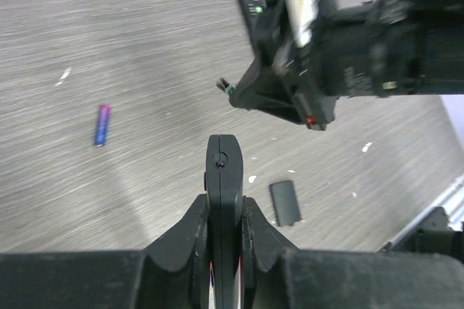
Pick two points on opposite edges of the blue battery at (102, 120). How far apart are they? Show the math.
Physical span ≈ 4.5 cm
Opposite edges: (98, 146), (105, 104)
Span in the image = sqrt((105 - 98)^2 + (146 - 104)^2) = 43 px
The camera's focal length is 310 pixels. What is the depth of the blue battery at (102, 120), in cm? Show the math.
Distance = focal length * physical span / span in the image = 310 * 4.5 / 43 = 32.4 cm
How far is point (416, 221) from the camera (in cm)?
53.0
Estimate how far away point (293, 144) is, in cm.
43.6
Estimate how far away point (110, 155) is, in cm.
32.0
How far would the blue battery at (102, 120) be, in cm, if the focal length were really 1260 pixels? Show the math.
Distance = focal length * physical span / span in the image = 1260 * 4.5 / 43 = 131.9 cm
